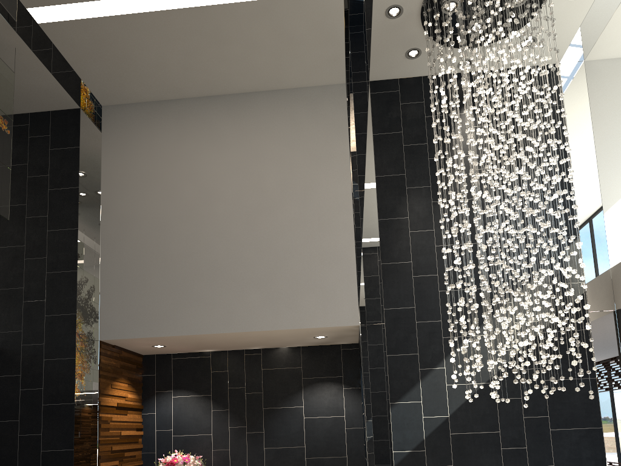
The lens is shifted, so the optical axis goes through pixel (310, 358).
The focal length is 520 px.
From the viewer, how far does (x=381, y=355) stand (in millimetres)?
6151

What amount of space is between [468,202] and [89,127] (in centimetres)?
498

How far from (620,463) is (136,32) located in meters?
7.08

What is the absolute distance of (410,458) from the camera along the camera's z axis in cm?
597

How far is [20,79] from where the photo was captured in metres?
6.32

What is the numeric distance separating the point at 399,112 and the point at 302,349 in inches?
132

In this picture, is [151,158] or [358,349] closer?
[151,158]

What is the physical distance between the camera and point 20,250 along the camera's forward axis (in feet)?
22.0

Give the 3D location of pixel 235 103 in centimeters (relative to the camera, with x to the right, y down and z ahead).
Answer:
(-97, -329, 674)

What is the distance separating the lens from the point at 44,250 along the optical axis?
6.68m

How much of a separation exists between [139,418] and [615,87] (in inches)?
296

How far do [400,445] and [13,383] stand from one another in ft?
15.7

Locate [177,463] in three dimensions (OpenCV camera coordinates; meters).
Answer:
(-1.76, 1.39, 6.91)

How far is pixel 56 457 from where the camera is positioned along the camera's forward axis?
6.31 m

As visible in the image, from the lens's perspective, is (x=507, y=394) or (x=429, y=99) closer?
(x=507, y=394)

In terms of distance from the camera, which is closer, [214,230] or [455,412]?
[455,412]

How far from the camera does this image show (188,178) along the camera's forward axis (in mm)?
6654

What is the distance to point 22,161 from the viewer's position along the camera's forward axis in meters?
6.88

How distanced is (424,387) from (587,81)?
4.27 meters

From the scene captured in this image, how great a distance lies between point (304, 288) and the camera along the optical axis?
6338 millimetres

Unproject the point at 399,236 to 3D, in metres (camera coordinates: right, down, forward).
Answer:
(1.07, -1.47, 6.32)
